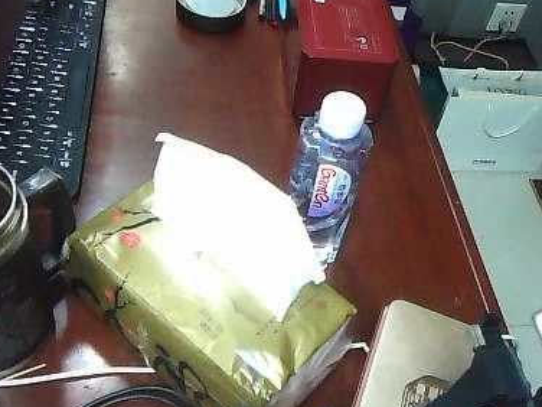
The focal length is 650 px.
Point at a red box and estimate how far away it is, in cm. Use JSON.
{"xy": [351, 44], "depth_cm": 66.7}
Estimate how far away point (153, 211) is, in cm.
48.0
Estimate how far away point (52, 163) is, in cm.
59.3
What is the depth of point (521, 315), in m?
1.501
